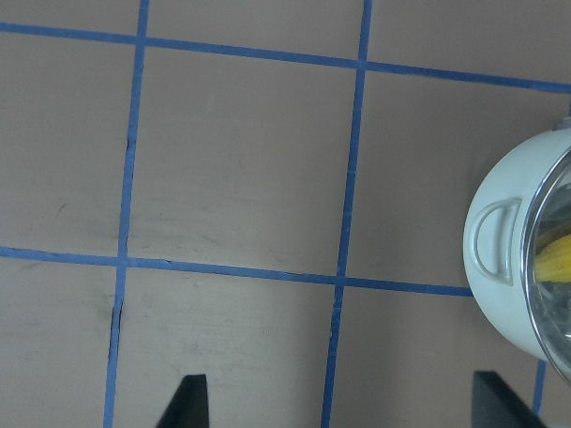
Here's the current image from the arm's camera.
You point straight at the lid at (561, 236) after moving 24.1 cm to the right and 1.9 cm up.
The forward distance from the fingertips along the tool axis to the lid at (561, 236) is 26.7 cm.
